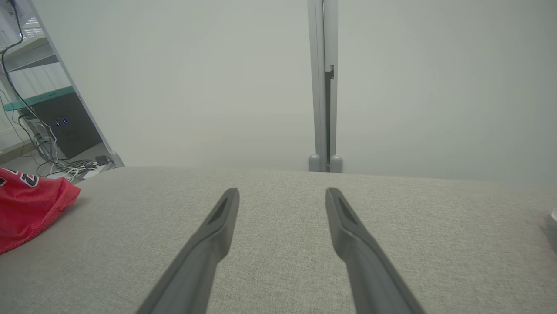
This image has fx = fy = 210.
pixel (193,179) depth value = 433 mm
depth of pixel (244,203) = 333 mm
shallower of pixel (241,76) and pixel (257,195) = pixel (257,195)
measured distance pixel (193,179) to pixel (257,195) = 162 mm
